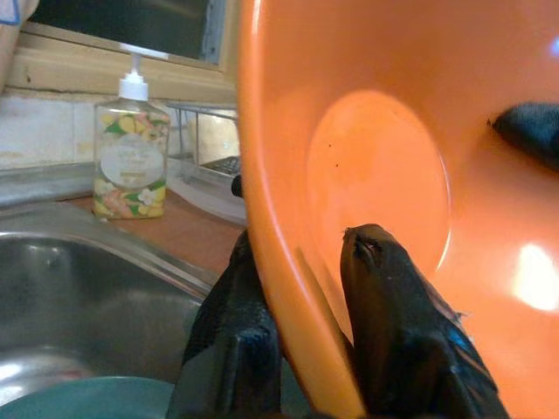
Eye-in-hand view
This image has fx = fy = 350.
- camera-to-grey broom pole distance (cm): Not in view
